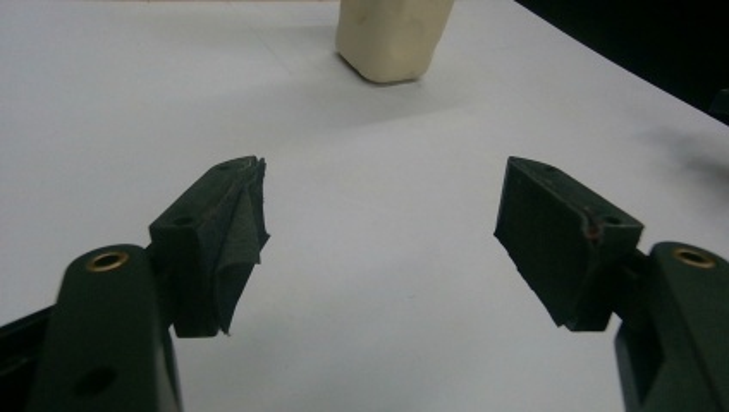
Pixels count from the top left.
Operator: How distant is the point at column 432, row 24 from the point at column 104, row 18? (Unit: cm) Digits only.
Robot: 29.3
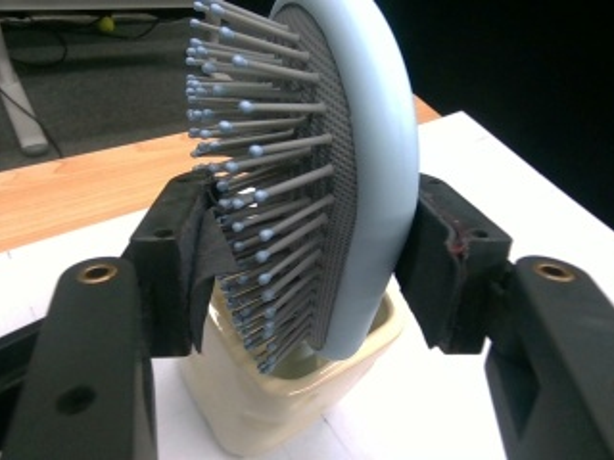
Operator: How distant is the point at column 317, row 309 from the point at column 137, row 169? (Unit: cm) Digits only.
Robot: 30.6
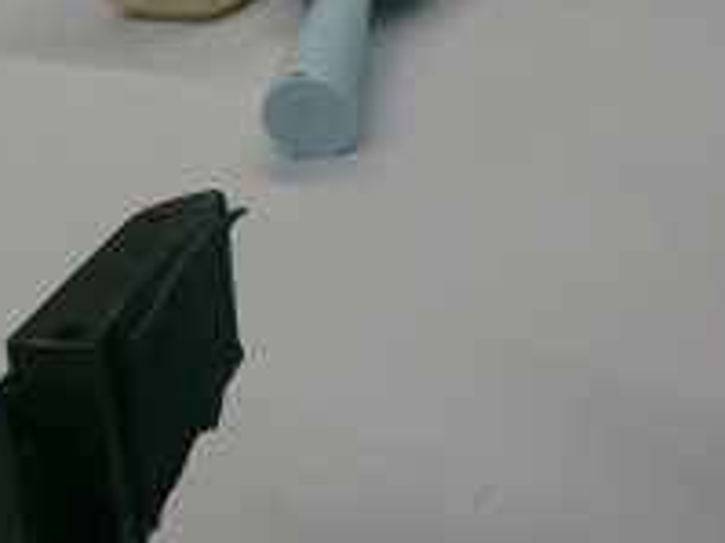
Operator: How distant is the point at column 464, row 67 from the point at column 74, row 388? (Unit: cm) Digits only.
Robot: 24.4
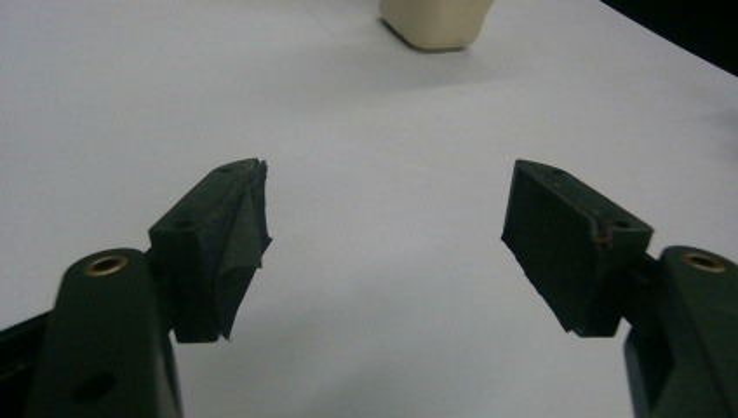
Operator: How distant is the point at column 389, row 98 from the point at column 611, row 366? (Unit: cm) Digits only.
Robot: 20.9
